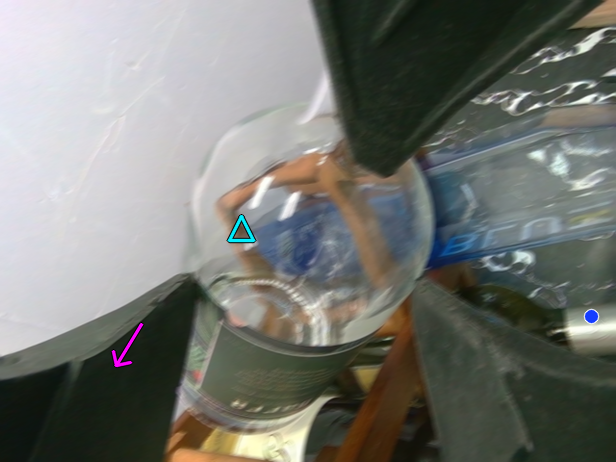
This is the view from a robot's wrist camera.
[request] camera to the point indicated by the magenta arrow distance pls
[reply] 8.4cm
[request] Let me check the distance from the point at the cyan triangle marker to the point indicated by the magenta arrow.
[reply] 5.3cm
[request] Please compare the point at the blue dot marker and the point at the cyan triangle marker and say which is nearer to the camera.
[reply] The point at the cyan triangle marker
